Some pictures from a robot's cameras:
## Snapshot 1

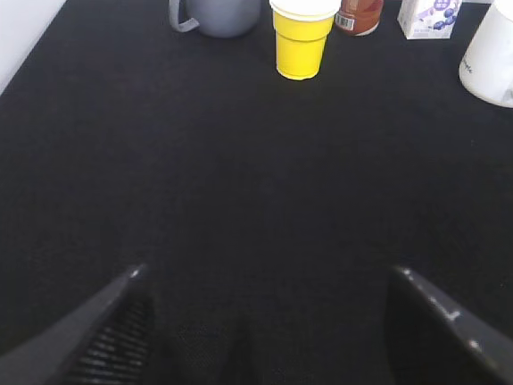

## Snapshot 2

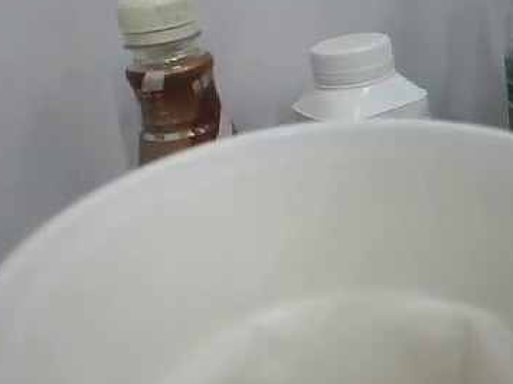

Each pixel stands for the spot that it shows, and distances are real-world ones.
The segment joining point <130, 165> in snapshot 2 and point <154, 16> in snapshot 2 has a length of 128 millimetres.
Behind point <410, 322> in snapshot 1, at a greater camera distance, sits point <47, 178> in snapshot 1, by 279 millimetres.
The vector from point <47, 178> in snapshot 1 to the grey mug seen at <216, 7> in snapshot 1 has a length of 268 millimetres.
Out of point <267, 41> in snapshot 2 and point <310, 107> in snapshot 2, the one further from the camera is point <267, 41> in snapshot 2.
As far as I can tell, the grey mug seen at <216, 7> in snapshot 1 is 497 millimetres from the camera.
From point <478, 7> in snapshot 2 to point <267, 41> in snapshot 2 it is 142 millimetres.
